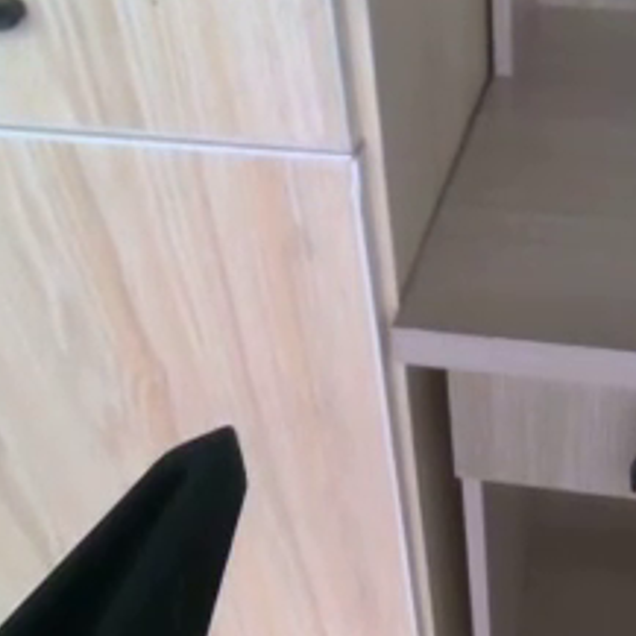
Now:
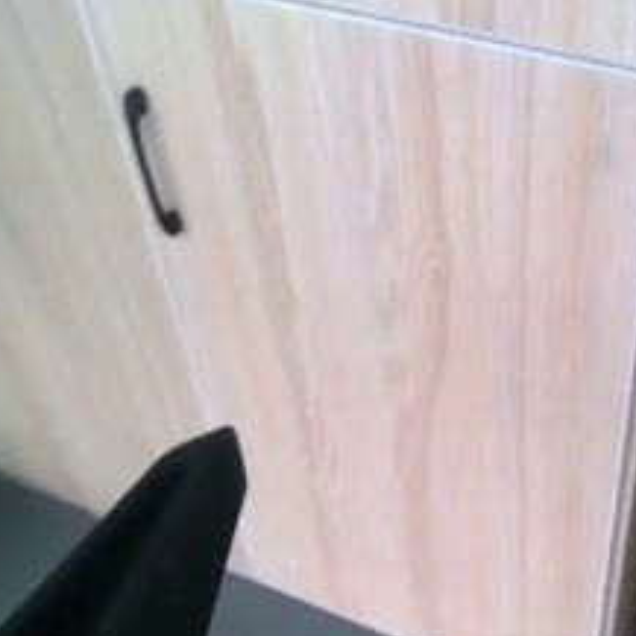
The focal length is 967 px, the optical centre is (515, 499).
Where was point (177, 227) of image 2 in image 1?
out of view
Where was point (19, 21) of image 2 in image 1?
out of view
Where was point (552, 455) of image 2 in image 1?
[331, 551]
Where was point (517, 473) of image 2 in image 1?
[299, 574]
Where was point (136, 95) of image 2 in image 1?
out of view
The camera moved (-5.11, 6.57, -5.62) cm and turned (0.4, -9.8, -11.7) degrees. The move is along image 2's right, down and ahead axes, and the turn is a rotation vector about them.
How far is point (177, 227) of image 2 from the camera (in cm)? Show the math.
Same point in image 1: out of view, so can't triangulate
Estimated depth ≈ 80.1 cm
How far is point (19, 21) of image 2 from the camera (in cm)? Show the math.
Same point in image 1: out of view, so can't triangulate
Estimated depth ≈ 72.8 cm
